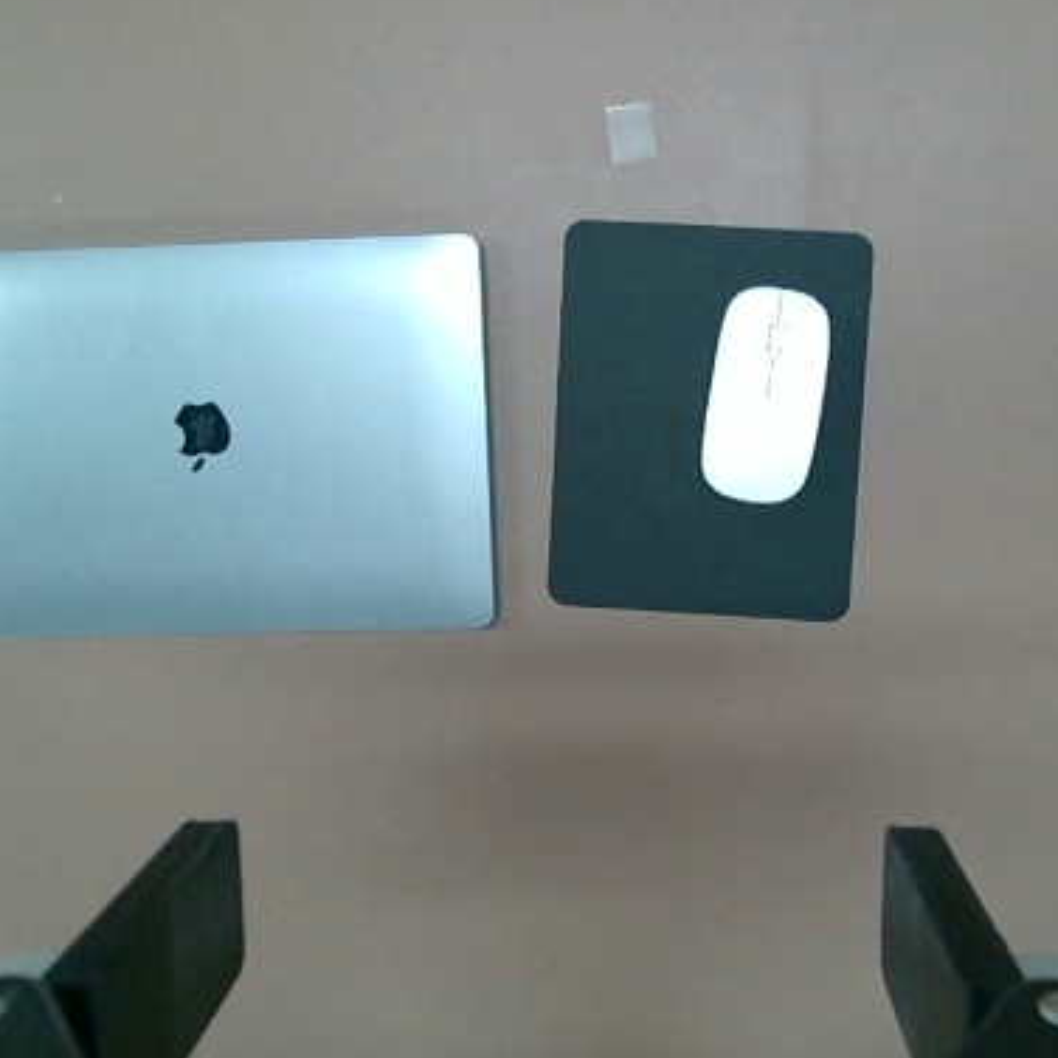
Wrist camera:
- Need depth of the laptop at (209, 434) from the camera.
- 23.2 in
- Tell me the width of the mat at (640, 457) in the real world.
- 6.4 in
